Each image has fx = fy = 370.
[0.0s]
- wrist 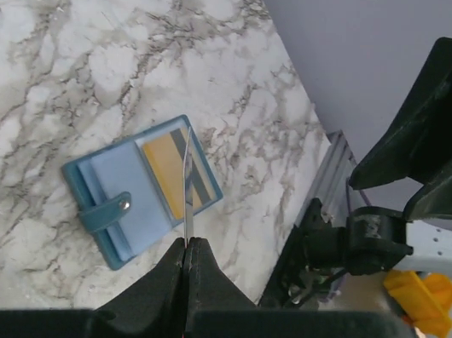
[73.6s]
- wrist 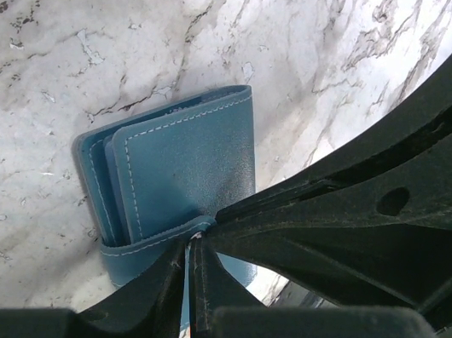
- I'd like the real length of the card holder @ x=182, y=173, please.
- 7.3 cm
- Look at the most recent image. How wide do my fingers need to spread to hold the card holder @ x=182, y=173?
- 5.1 cm
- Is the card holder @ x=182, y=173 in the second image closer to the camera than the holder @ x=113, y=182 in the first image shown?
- Yes
